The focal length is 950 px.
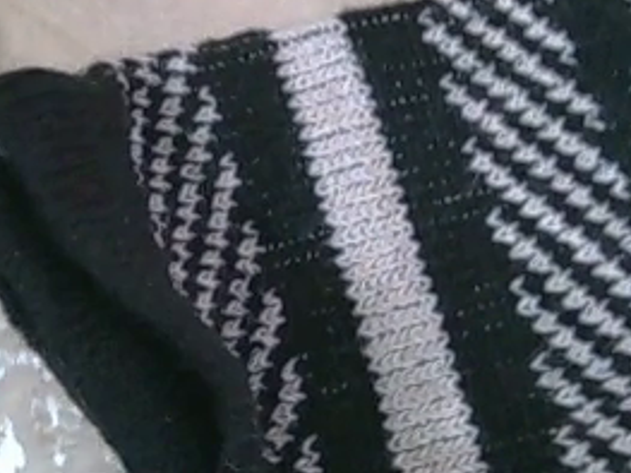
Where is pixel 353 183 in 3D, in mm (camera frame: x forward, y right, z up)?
(111, 4, 6)

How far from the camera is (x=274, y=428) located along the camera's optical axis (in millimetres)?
104

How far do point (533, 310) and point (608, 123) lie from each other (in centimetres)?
2.5

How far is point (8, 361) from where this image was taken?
0.371ft

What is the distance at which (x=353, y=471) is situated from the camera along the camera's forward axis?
0.338ft

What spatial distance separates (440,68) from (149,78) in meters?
0.036

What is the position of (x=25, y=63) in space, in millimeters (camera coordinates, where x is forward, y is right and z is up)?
(120, -38, 23)

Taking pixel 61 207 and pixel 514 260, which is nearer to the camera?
pixel 61 207

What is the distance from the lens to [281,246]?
0.107 meters

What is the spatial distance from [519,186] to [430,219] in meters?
0.012

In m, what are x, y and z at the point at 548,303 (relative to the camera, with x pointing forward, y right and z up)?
(0.108, 0.025, -0.007)

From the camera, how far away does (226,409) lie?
8.0cm

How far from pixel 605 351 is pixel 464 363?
0.016m

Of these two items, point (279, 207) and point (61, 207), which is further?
point (279, 207)

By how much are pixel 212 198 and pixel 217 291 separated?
1.1 centimetres

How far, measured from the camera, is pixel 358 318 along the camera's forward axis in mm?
105

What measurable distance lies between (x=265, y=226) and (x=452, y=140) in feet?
0.083

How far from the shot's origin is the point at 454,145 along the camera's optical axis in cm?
11.5

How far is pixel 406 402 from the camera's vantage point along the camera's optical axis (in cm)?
10.4

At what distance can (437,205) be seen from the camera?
11.1 cm
